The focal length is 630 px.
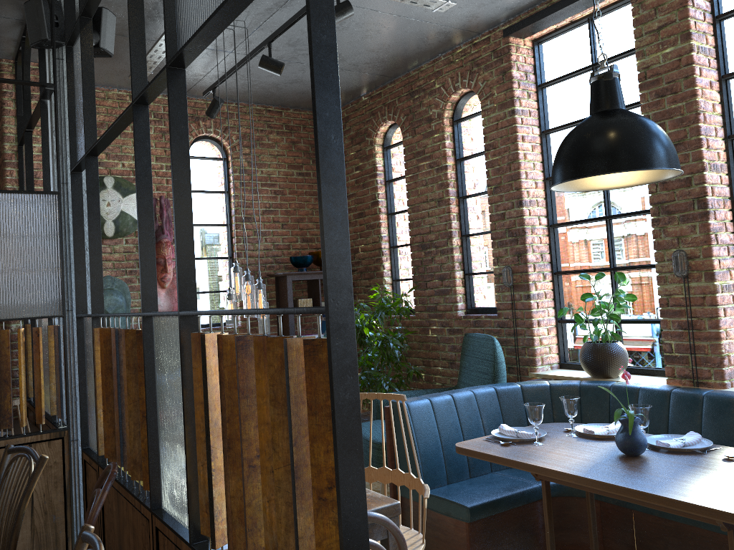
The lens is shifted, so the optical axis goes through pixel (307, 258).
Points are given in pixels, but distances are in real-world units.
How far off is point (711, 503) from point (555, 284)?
2.49 m

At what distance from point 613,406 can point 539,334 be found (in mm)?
842

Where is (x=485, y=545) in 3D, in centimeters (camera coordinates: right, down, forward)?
(90, 143, 316)

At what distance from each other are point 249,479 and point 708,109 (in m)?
3.40

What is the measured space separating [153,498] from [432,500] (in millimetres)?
1886

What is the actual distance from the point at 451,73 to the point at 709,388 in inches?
114

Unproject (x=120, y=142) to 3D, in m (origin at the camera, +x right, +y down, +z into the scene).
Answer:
(-1.59, -0.99, 5.37)

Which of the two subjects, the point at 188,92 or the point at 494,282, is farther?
the point at 188,92

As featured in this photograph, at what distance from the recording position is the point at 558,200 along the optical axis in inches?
178

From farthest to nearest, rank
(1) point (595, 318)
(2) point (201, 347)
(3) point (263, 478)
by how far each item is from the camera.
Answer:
(1) point (595, 318) > (2) point (201, 347) > (3) point (263, 478)

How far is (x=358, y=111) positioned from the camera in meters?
6.10

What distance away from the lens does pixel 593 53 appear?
424 centimetres

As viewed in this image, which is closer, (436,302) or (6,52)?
(6,52)

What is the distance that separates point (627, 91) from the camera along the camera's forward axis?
13.3ft

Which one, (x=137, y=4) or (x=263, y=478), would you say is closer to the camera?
(x=263, y=478)

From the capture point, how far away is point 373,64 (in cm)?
523

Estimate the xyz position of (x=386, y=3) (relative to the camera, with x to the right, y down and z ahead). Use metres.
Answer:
(0.52, -1.67, 4.14)

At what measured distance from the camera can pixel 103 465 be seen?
2493 millimetres

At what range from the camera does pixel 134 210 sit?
5280 mm

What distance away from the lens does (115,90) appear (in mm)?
5385

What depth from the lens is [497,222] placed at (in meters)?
4.64

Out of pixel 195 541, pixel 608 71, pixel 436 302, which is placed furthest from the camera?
pixel 436 302

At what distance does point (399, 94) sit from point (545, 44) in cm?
134
